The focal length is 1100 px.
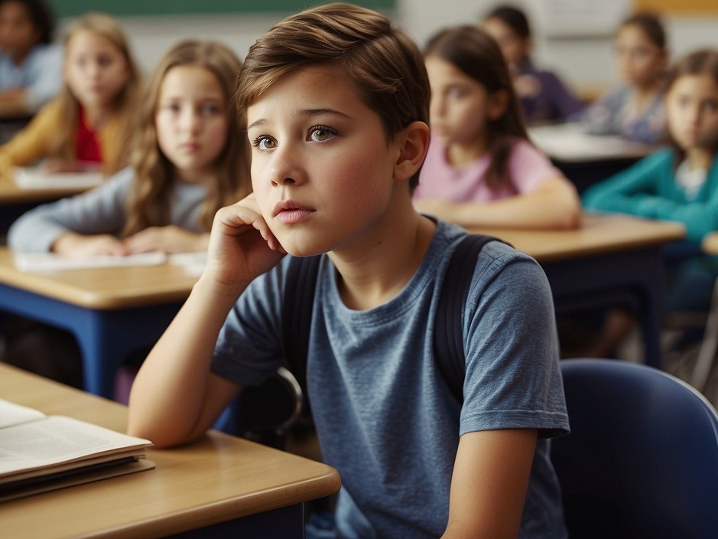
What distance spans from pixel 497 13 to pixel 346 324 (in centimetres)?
422

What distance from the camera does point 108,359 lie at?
1.94m

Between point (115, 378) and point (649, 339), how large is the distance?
1208 millimetres

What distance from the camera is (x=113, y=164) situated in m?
3.07

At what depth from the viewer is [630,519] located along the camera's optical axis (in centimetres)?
130

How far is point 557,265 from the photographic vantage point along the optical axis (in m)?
2.27

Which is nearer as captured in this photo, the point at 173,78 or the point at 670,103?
the point at 173,78

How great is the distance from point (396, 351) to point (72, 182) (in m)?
2.05

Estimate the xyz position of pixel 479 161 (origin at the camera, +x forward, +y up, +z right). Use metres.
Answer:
(2.68, 0.26, 0.29)

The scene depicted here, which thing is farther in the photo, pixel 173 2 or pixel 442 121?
pixel 173 2

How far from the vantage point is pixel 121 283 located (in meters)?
2.00

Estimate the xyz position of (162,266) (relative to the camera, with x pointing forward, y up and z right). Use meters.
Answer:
(2.17, 0.01, -0.39)

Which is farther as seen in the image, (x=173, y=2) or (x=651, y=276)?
(x=173, y=2)

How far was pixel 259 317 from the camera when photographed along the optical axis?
4.40 feet

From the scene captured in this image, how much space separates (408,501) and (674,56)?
21.4 ft

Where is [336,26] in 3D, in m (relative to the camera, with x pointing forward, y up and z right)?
(1.17, 0.26, -0.02)

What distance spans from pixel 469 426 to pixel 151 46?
536 cm

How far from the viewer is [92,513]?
0.98 meters

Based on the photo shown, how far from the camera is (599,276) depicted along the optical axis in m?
2.36

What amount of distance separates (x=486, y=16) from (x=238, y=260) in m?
4.36

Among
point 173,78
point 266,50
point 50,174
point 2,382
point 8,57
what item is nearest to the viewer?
point 266,50

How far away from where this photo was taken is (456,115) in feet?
8.46

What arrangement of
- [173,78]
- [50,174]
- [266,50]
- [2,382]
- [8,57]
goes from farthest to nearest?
[8,57] → [50,174] → [173,78] → [2,382] → [266,50]
